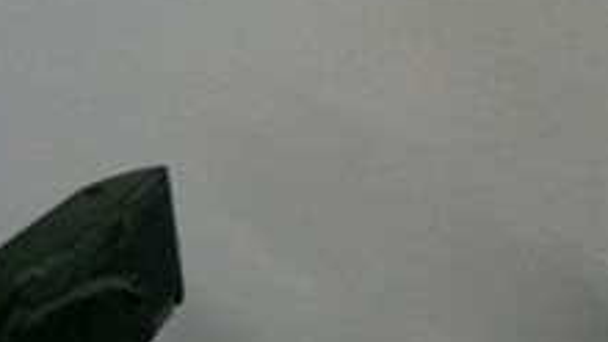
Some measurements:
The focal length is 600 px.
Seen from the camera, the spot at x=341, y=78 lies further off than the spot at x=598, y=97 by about 0.023 metres.
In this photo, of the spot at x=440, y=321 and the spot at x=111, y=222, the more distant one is the spot at x=440, y=321.
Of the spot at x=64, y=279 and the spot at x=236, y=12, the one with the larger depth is the spot at x=236, y=12.
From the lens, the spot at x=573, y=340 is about 0.125 metres away.
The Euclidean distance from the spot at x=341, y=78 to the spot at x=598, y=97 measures 0.067 metres.
